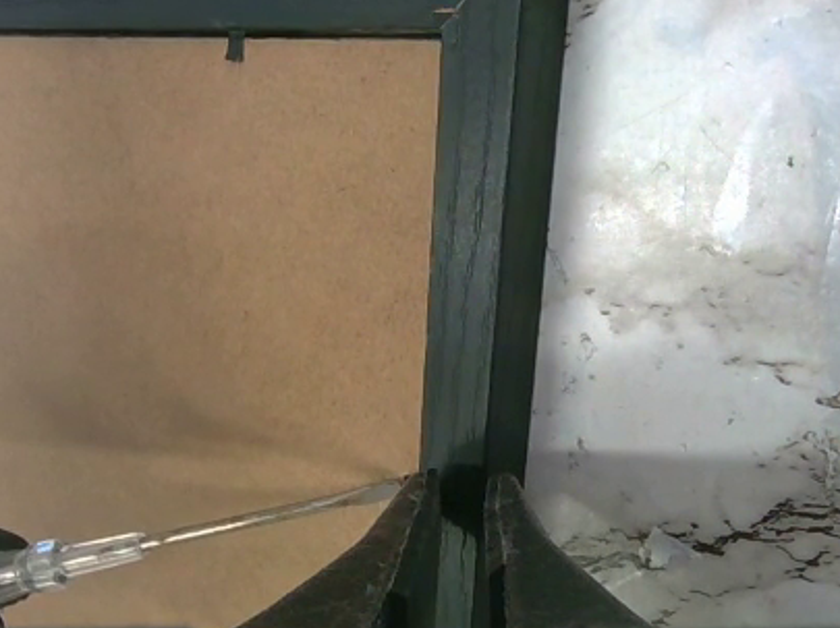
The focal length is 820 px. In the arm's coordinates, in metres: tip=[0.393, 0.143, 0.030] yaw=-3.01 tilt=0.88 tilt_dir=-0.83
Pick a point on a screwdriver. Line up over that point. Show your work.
Screwdriver: at (7, 575)
Spot straight below the gripper: (475, 486)
Offset right in the picture ≈ -0.078 m
Offset up in the picture ≈ -0.018 m
Picture right, in the arm's axes = (cos(yaw), sin(yaw)) = (cos(-3.01), sin(-3.01)) = (-0.991, -0.131)
Picture up, in the arm's axes = (-sin(yaw), cos(yaw)) = (0.131, -0.991)
Move = offset right × picture right + offset up × picture up = -0.078 × (-0.991, -0.131) + (-0.018) × (0.131, -0.991) = (0.075, 0.028) m
New position = tip + move = (0.393, 0.143) + (0.075, 0.028) = (0.468, 0.171) m
Distance to move = √(0.075² + 0.028²) = 0.080 m
Lined up before moving (within 0.02 m)? 0.080 ≥ 0.02, so no
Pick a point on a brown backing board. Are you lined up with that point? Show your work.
Brown backing board: at (131, 262)
Spot straight below the gripper: (475, 486)
Offset right in the picture ≈ -0.103 m
Offset up in the picture ≈ 0.041 m
Picture right, in the arm's axes = (cos(yaw), sin(yaw)) = (cos(-3.01), sin(-3.01)) = (-0.991, -0.131)
Picture up, in the arm's axes = (-sin(yaw), cos(yaw)) = (0.131, -0.991)
Move = offset right × picture right + offset up × picture up = -0.103 × (-0.991, -0.131) + 0.041 × (0.131, -0.991) = (0.107, -0.027) m
New position = tip + move = (0.393, 0.143) + (0.107, -0.027) = (0.500, 0.116) m
Distance to move = √(0.107² + (-0.027)²) = 0.110 m
Lined up (within 0.02 m)? 0.110 ≥ 0.02, so no
